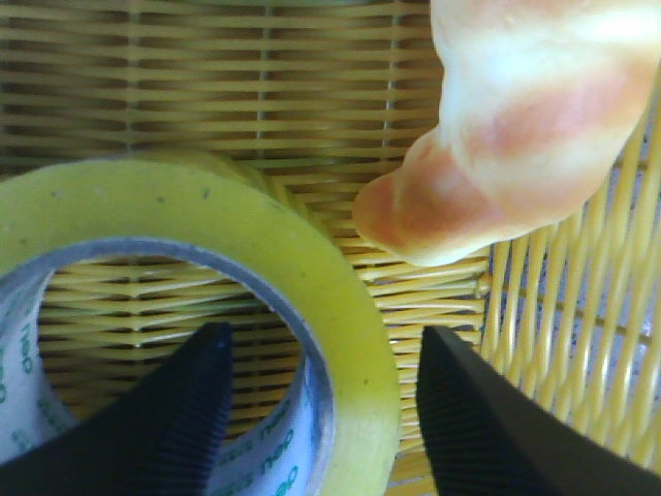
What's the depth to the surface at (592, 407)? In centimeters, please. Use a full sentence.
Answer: Seen from the camera, the surface at (592, 407) lies at a depth of 14.3 centimeters.
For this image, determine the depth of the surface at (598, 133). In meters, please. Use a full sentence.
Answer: From where the picture was taken, the surface at (598, 133) is about 0.112 meters away.
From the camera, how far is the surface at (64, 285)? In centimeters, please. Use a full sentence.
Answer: The camera is separated from the surface at (64, 285) by 14.4 centimeters.
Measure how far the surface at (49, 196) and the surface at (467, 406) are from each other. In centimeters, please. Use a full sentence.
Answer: Between the surface at (49, 196) and the surface at (467, 406), the distance is 8.6 centimeters.
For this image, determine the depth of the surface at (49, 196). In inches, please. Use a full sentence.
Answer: The estimated depth of the surface at (49, 196) from the camera is 3.9 inches.
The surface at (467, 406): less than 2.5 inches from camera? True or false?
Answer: False.
